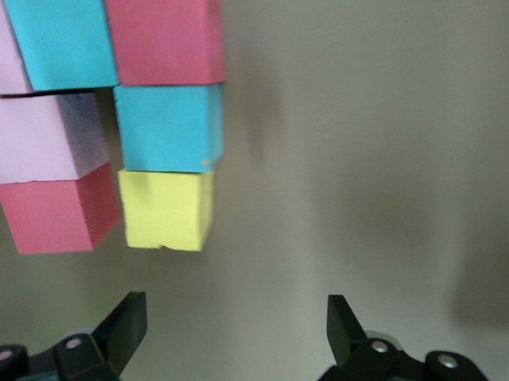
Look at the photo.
What's the sideways correction so the jaws line up with the red block near (53, 216)? -> 14.3 cm to the left
What's the sideways correction so the jaws line up with the yellow block near (167, 204)? -> 5.5 cm to the left
What's the sideways correction so the jaws line up with the teal-blue block near (62, 35)? -> 11.0 cm to the left
What's the sideways correction so the jaws line up with the pale pink block near (52, 135)? -> 13.0 cm to the left
Find the distance between the red block near (53, 216) and the camera. -> Around 23.0 cm
how far do I still have to push forward to be even with the yellow block near (167, 204) -> Around 6.5 cm
Ignoring left-right and up-down, how far ahead of the fingers along the gripper's axis is the pale pink block near (52, 135)? -> Around 5.3 cm
Based on the wrist camera, what up or down move of the end effector aligns it with the red block near (53, 216)? -> 3.9 cm up
